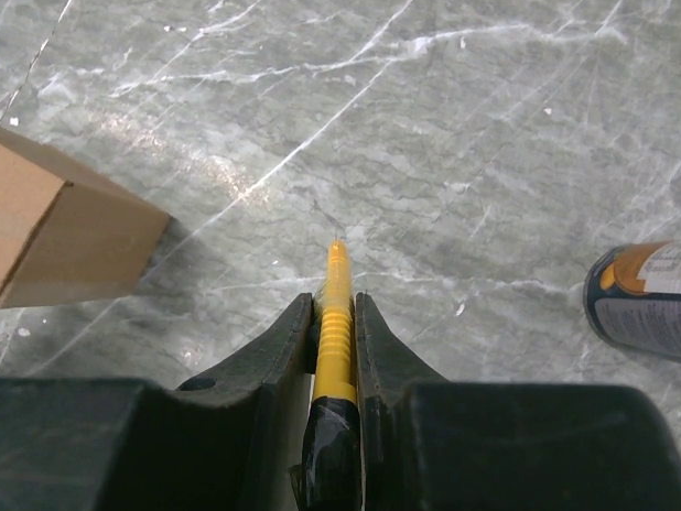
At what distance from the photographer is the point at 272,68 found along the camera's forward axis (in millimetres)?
299

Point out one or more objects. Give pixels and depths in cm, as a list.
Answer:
- can (644,301): 23.4 cm

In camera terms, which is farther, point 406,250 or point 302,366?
point 406,250

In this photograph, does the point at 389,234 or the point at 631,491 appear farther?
the point at 389,234

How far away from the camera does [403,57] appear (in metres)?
0.30

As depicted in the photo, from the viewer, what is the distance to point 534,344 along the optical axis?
0.960 feet

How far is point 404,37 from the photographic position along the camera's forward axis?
30.2 cm

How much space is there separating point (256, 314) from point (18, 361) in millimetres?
159

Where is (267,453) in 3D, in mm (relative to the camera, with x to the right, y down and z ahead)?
(-11, 29, 64)

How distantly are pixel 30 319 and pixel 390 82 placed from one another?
0.29m

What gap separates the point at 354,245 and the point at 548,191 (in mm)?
141

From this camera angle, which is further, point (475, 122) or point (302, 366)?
point (475, 122)

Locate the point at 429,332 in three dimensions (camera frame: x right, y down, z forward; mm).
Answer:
(60, 52, 292)

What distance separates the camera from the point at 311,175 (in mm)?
296

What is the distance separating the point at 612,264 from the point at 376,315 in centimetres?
22.4

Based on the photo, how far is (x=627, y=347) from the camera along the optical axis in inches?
10.66

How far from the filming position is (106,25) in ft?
0.98

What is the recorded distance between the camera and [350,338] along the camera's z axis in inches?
4.70
